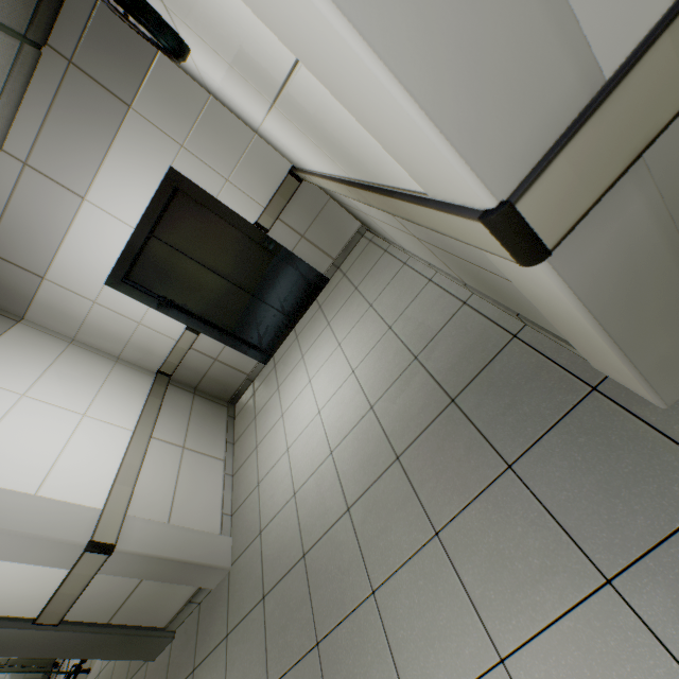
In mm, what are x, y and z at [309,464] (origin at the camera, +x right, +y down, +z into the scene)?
(-252, 1038, 2826)

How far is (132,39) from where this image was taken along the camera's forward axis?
9.76 ft

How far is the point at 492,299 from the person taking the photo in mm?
2002

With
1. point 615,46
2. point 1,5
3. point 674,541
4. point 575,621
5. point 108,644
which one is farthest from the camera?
point 108,644

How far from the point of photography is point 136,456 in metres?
3.25

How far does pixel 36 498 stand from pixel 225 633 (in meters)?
1.74

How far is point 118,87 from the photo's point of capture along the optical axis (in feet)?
10.2

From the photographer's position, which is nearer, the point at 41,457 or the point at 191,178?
the point at 41,457

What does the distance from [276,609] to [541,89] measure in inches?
117

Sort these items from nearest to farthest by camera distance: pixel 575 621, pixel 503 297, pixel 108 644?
pixel 575 621, pixel 503 297, pixel 108 644

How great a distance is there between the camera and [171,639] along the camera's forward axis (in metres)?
3.17

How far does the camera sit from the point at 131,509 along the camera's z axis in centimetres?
288

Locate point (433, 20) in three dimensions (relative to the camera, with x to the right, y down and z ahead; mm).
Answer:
(149, -508, 541)

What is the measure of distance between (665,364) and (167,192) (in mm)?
4079

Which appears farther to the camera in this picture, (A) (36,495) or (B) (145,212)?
(B) (145,212)

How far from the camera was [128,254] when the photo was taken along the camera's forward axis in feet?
12.2

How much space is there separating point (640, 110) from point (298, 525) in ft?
9.16

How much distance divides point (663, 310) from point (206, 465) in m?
3.97

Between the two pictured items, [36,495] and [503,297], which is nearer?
[503,297]

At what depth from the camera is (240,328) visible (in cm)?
456

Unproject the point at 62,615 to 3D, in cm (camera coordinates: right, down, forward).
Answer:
(-221, 220, 270)

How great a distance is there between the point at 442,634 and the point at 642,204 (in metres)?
1.74

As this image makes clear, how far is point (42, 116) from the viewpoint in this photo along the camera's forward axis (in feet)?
10.0
